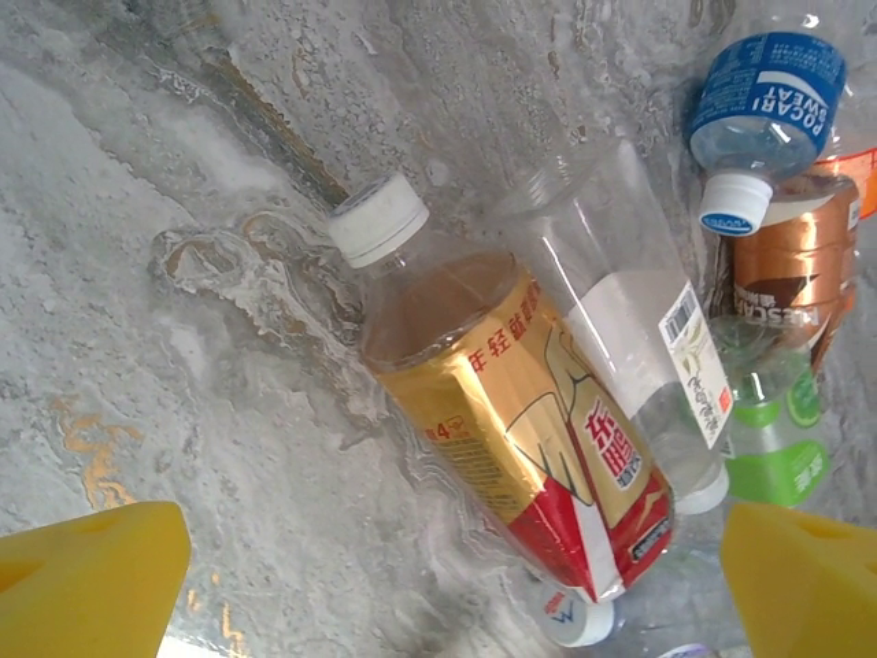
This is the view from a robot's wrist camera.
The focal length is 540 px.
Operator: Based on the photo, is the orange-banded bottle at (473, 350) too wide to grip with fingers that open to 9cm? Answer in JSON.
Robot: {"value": false}
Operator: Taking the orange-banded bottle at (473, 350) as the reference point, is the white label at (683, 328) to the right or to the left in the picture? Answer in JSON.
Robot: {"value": "right"}
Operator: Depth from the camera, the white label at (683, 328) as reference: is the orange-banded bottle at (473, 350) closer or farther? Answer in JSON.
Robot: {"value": "closer"}
